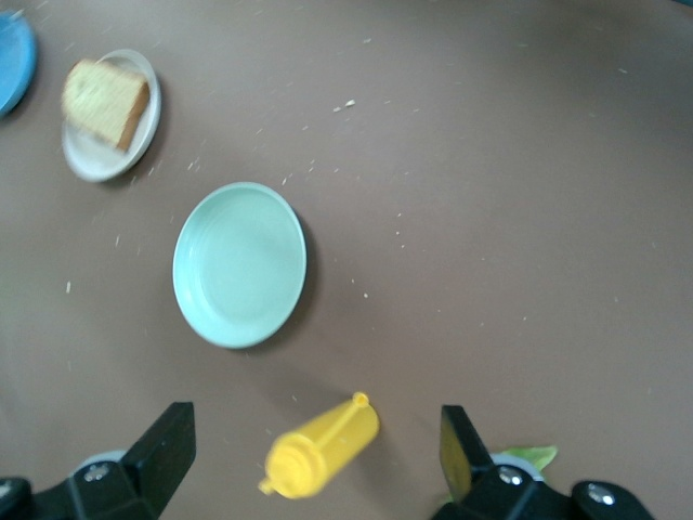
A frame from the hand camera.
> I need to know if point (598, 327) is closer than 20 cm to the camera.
no
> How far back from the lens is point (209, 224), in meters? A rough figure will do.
0.55 m
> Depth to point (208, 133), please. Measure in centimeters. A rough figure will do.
58 cm
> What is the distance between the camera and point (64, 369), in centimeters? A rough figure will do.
65 cm
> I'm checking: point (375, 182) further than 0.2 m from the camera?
yes
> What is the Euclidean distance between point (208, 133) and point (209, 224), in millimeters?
135 mm
